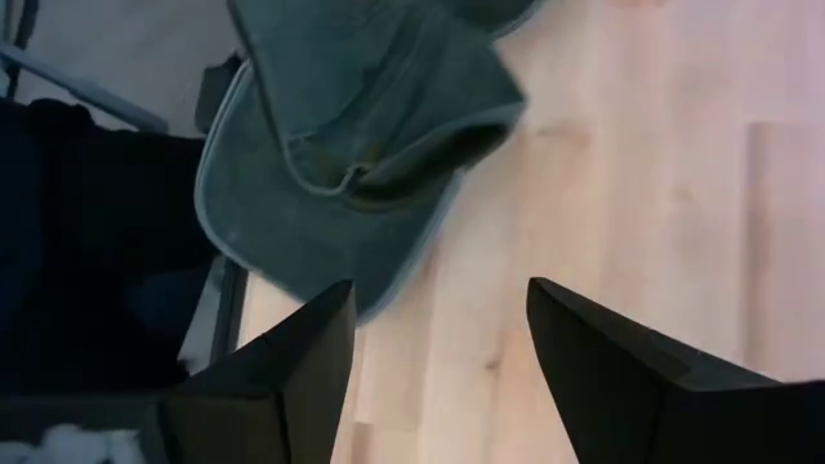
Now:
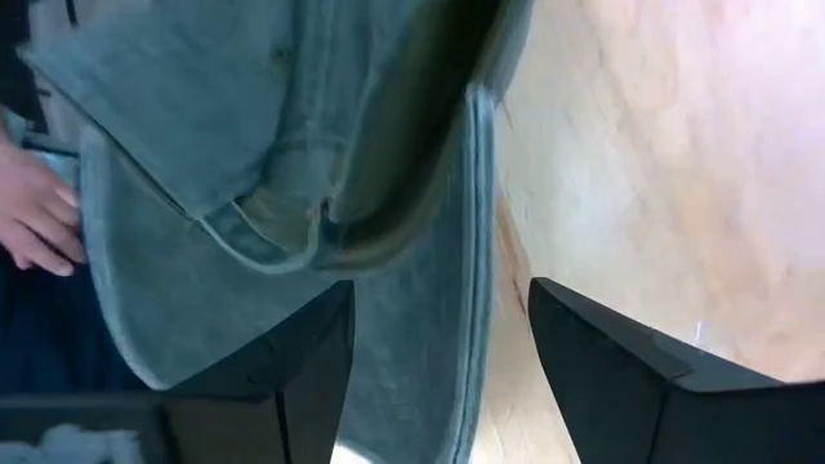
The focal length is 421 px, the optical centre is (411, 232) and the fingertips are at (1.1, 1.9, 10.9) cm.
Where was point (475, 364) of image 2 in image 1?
[405, 275]
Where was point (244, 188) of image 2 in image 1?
[308, 135]
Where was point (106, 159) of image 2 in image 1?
[248, 82]
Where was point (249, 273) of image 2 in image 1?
[293, 183]
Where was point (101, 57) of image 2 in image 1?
[275, 25]
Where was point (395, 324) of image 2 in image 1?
[365, 245]
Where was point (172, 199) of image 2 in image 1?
[272, 122]
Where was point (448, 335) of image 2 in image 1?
[395, 263]
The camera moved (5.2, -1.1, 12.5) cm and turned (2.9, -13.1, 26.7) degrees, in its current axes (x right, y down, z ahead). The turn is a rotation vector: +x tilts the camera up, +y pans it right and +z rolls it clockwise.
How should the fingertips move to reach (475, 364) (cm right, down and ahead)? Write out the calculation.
Same point in image 1: (405, 275)
Lens distortion: small
With the camera's turn undone = (405, 275) rotated by (-2.9, 13.1, -26.7) degrees = (525, 273)
Shift in y = 273 - 364 = -91 px
Pixels from centre = 273 - 232 = 41 px
Depth = (focal length · move down - pixels from centre · move ahead) / shift = (421 · (-1.1) - 41 · 12.5) / (-91) = (-463.1 - 512.5) / (-91) = -975.6 / (-91) = 10.7 cm
Right of the camera = (x - centre x) · depth / focal length = (475 - 411) · 10.7 / 421 = 1.6 cm
Down from the camera = (y - centre y) · depth / focal length = (364 - 232) · 10.7 / 421 = 3.4 cm
Offset = (right, down, depth) - fingertips = (1.6, 3.4, 10.7) - (1.1, 1.9, 10.9) = (0.5, 1.5, -0.2) cm
If I closed now, would that point be between the fingertips? maybe
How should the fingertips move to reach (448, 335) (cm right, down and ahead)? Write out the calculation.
Same point in image 1: (395, 263)
Lens distortion: small
With the camera's turn undone = (395, 263) rotated by (-2.9, 13.1, -26.7) degrees = (510, 266)
Shift in y = 266 - 335 = -69 px
Pixels from centre = 266 - 232 = 34 px
Depth = (focal length · move down - pixels from centre · move ahead) / shift = (421 · (-1.1) - 34 · 12.5) / (-69) = (-463.1 - 425) / (-69) = -888.1 / (-69) = 12.9 cm
Right of the camera = (x - centre x) · depth / focal length = (448 - 411) · 12.9 / 421 = 1.1 cm
Down from the camera = (y - centre y) · depth / focal length = (335 - 232) · 12.9 / 421 = 3.2 cm
Offset = (right, down, depth) - fingertips = (1.1, 3.2, 12.9) - (1.1, 1.9, 10.9) = (0.0, 1.3, 2.0) cm
If I closed now, would that point be between the fingertips? no
